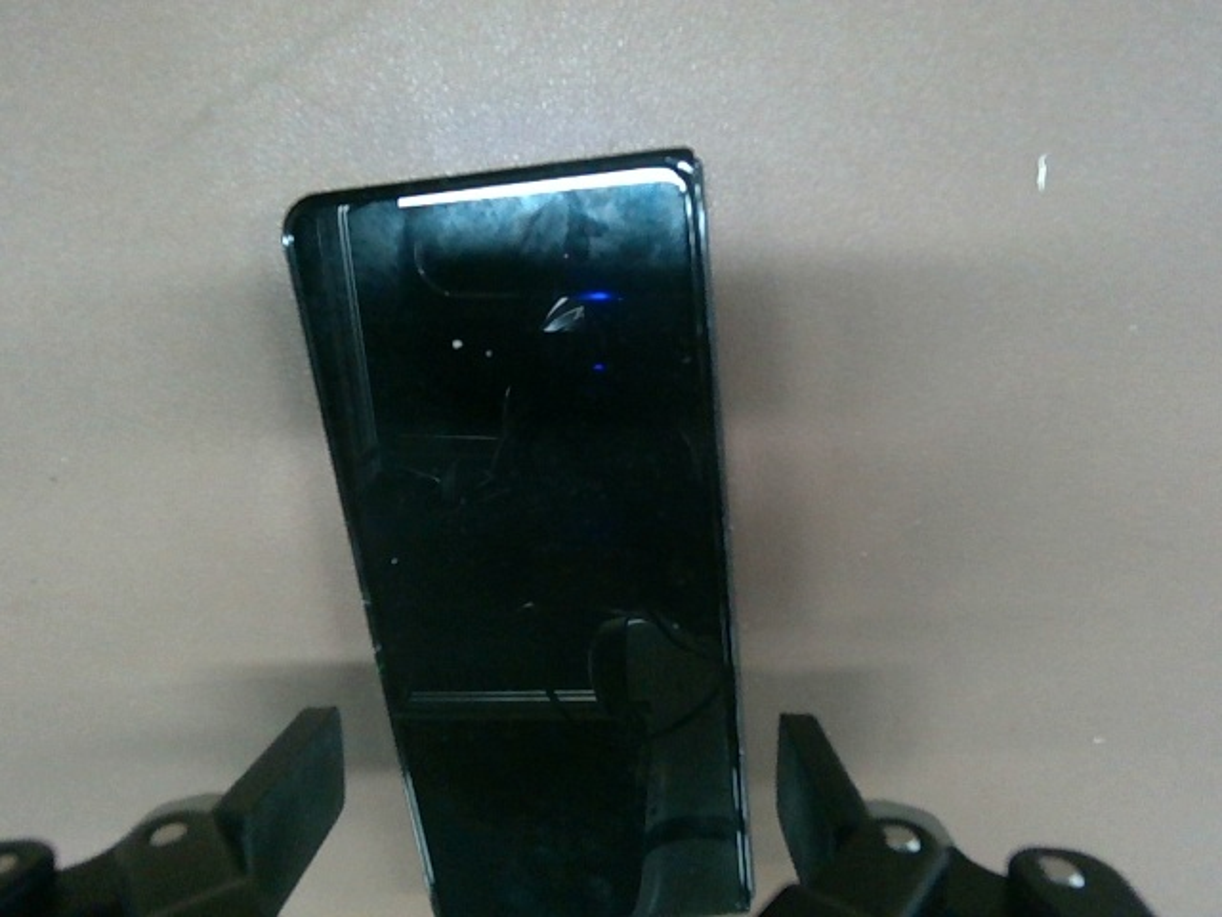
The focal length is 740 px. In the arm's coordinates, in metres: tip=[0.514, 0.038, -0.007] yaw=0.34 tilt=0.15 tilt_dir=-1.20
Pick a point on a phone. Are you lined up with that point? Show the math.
Phone: at (533, 516)
Spot straight below the gripper: (567, 730)
Gap right in the image ≈ -0.004 m
Gap up in the image ≈ 0.054 m
Image right, in the arm's axes = (cos(yaw), sin(yaw)) = (cos(0.34), sin(0.34)) = (0.943, 0.333)
Image up, in the arm's axes = (-sin(yaw), cos(yaw)) = (-0.333, 0.943)
Move = gap right * image right + gap up * image up = -0.004 * (0.943, 0.333) + 0.054 * (-0.333, 0.943) = (-0.022, 0.050) m
Target = tip + move = (0.514, 0.038) + (-0.022, 0.050) = (0.492, 0.088) m
Distance to move = sqrt((-0.022)^2 + 0.050^2) = 0.055 m
Lined up (within 0.02 m)? 0.055 >= 0.02, so no
